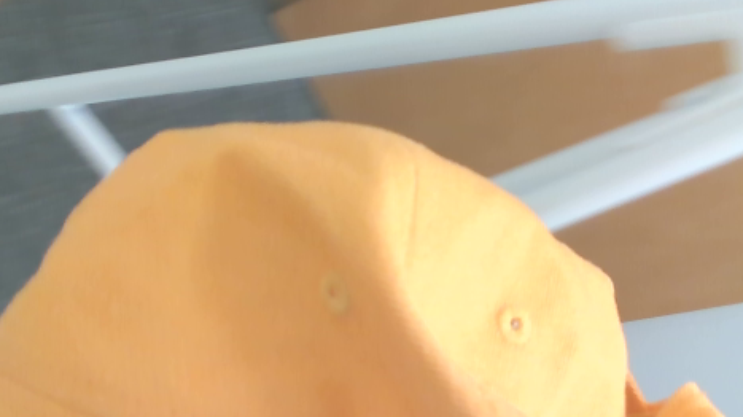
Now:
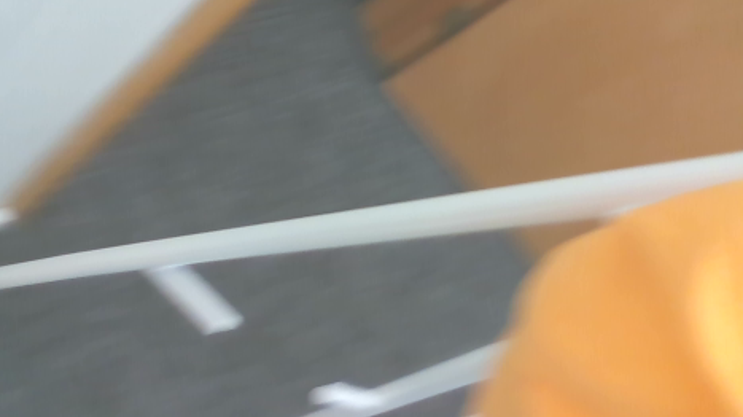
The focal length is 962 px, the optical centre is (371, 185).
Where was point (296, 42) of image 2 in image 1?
out of view
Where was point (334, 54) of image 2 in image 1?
out of view
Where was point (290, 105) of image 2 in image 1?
[180, 19]
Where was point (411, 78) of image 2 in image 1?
[306, 12]
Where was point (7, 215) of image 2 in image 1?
out of view
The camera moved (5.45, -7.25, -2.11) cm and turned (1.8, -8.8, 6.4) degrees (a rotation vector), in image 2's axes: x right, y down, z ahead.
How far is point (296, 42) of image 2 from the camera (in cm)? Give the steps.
Same point in image 1: out of view, so can't triangulate
Estimated depth ≈ 197.7 cm
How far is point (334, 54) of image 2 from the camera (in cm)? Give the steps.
Same point in image 1: out of view, so can't triangulate
Estimated depth ≈ 203.7 cm
